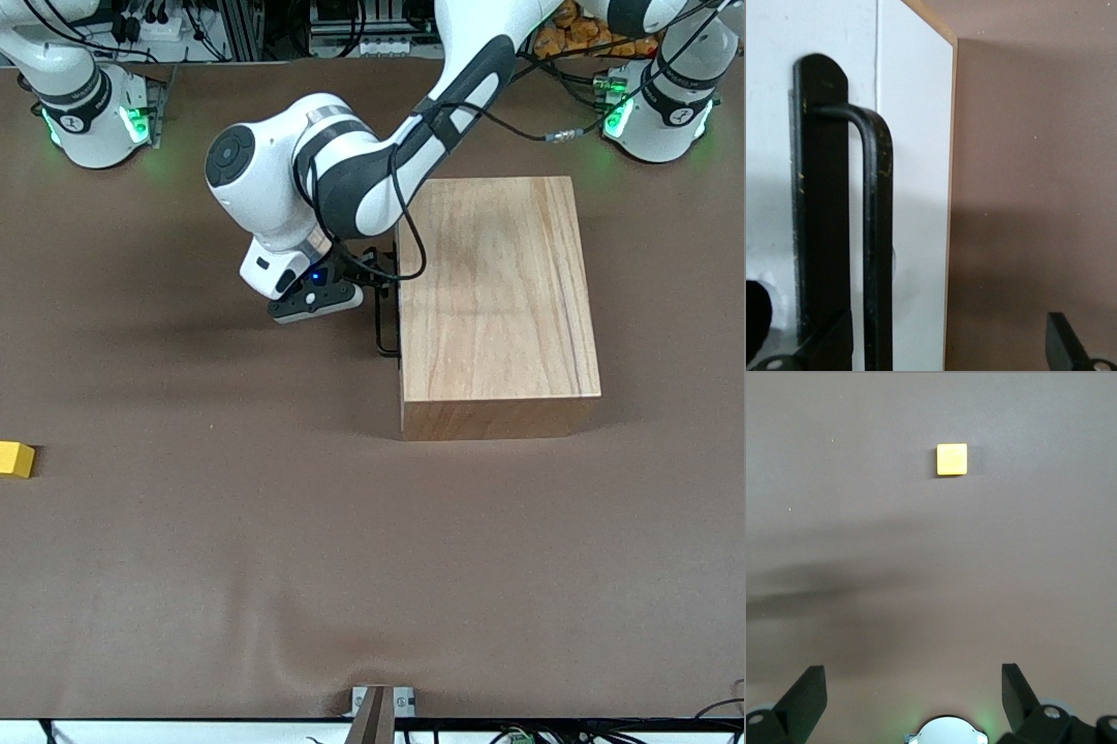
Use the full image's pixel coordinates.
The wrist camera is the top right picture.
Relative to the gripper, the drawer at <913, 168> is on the left.
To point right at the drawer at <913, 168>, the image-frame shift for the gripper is up.
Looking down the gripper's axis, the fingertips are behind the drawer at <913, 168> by 7.3 centimeters.
